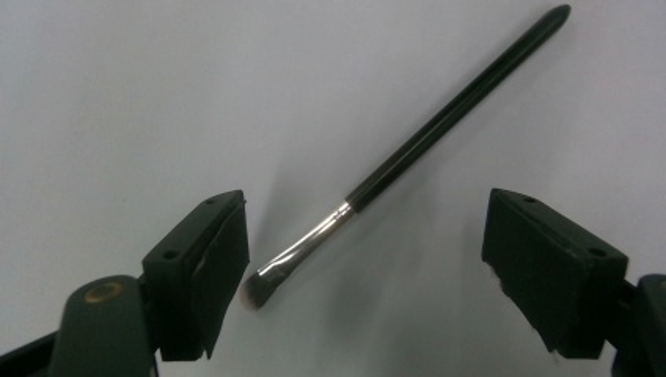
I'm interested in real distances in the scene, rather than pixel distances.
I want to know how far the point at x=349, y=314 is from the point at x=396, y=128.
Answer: Looks like 7.1cm.
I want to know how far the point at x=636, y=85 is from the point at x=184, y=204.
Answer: Looks like 17.1cm.
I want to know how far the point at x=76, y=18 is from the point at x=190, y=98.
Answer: Looks like 5.2cm.
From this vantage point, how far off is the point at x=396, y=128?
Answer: Depth: 12.4cm.
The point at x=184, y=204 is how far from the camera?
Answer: 12.6cm or so.
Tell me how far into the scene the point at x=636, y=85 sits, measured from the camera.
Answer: Somewhere near 12.2cm.
